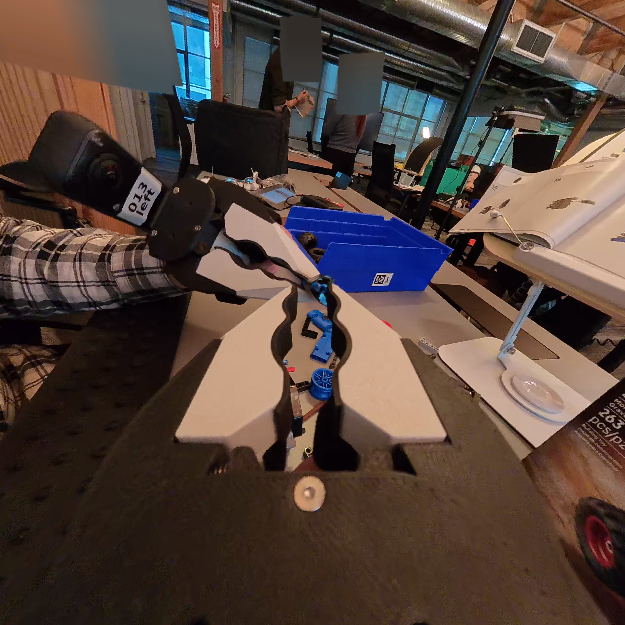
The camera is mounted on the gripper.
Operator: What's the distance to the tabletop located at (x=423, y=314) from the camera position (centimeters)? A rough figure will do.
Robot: 50 cm
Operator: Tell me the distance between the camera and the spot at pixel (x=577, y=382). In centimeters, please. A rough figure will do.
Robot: 41 cm
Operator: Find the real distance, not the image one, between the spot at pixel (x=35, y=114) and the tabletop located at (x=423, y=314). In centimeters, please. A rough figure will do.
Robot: 77 cm
